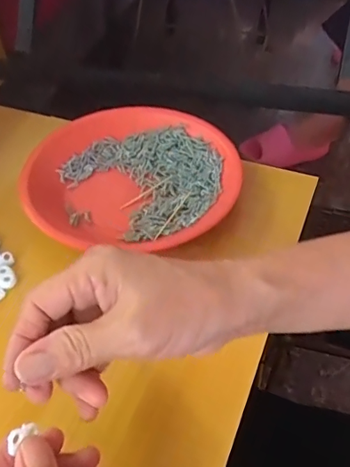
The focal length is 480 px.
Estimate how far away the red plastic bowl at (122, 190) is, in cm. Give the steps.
Edges: (18, 178), (242, 178)
Real size ≈ 21.1 cm
Size in the image = 242 - 18 = 224 px
Distance from the camera = focal length · real size / size in the image = 480 · 21.1 / 224 = 45.2 cm
